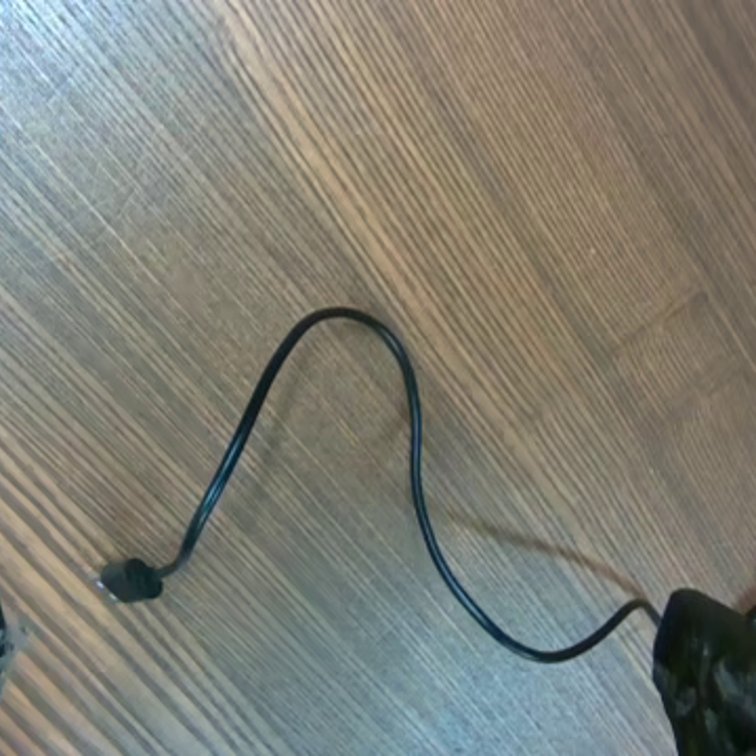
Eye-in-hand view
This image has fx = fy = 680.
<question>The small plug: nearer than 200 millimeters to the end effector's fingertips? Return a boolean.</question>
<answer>True</answer>
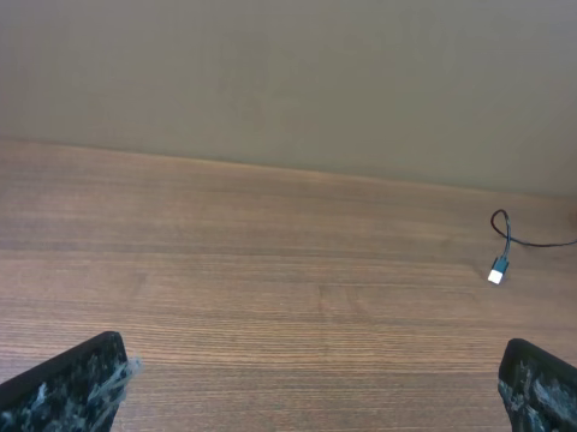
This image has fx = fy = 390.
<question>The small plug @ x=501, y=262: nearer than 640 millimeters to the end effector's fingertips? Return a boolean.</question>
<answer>True</answer>
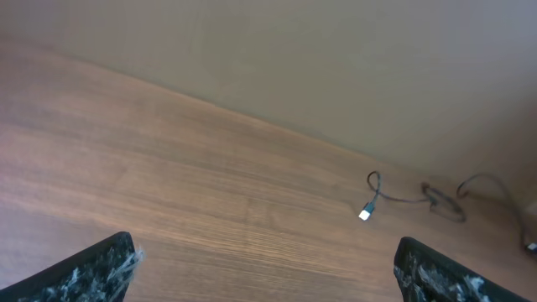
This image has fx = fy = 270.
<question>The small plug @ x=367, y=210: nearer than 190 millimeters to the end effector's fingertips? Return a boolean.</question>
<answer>False</answer>
